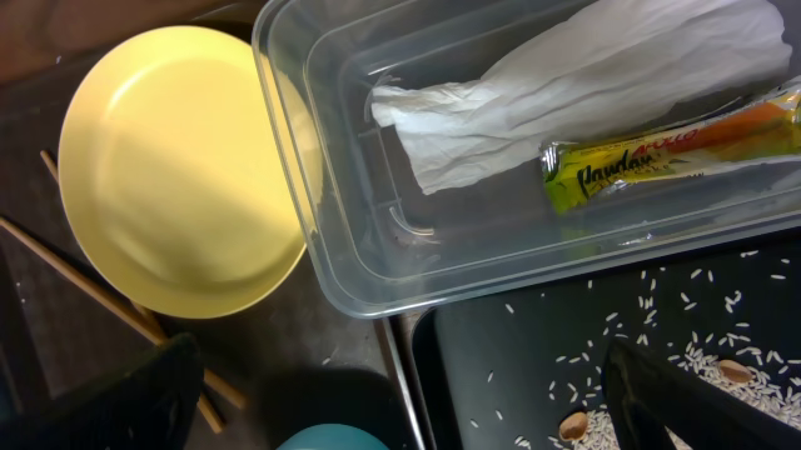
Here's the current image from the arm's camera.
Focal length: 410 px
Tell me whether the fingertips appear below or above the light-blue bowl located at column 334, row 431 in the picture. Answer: The fingertips appear above the light-blue bowl located at column 334, row 431 in the picture.
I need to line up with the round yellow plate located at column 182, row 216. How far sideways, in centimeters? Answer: It's 15.1 cm left.
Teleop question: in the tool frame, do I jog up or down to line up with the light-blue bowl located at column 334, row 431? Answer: It's down.
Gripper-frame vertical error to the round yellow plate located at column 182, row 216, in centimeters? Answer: You'd move 4.1 cm down.
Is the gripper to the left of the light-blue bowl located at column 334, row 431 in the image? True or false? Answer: false
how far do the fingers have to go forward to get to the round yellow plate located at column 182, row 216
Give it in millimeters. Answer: 184 mm from the fingertips.
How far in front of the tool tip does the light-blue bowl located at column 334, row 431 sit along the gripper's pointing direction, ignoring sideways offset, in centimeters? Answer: 11.2 cm.
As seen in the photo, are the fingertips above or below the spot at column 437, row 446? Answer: In the photo, the fingertips are above the spot at column 437, row 446.
